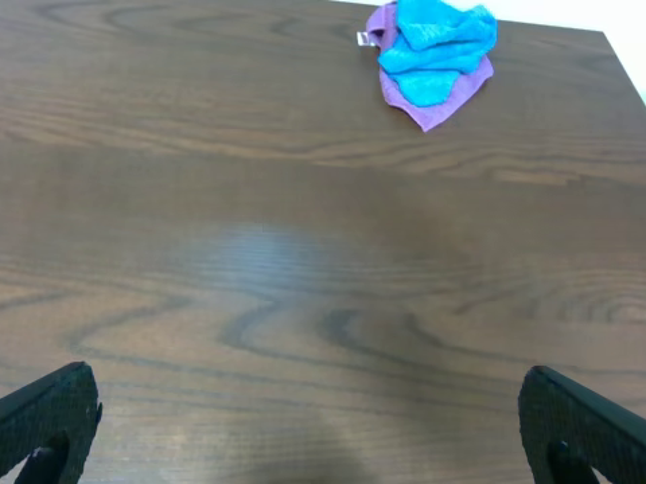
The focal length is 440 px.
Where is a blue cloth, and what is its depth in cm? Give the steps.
Position in the image: (448, 35)
Edge pixels: (397, 37), (477, 65)
Size in pixels = √((477 - 397)² + (65 - 37)²) = 85 px
Physical size ≈ 12.0 cm
Distance from the camera = focal length · physical size / size in pixels = 440 · 12.0 / 85 = 62.1 cm
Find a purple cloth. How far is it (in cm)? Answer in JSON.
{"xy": [434, 114], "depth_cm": 57.1}
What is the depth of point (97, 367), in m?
0.375
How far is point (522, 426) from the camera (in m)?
0.095
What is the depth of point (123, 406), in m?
0.361
